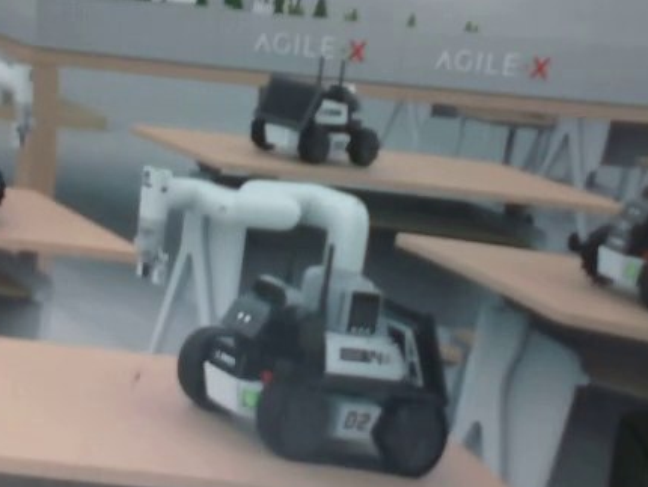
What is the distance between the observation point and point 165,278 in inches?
8.16

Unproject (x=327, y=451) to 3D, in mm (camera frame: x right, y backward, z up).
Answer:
(1, -202, -46)

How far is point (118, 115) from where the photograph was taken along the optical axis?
0.678ft

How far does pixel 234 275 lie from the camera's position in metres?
0.203

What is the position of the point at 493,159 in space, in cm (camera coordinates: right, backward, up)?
(3.4, -18.4, 1.7)

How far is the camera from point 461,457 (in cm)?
19.4

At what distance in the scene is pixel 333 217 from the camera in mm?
194

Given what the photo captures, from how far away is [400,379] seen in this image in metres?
0.195

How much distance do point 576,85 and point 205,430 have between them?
11.0cm

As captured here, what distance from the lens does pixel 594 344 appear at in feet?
0.601

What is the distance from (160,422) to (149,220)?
4.6cm

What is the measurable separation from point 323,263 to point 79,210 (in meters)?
0.060

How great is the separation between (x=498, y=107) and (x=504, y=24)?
0.016 meters

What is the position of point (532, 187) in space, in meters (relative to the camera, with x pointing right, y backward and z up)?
(0.042, -0.183, 0.011)

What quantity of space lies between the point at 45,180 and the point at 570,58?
0.121 meters

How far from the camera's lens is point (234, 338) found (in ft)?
0.673

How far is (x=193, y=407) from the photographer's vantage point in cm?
20.8

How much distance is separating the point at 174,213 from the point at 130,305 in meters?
0.024
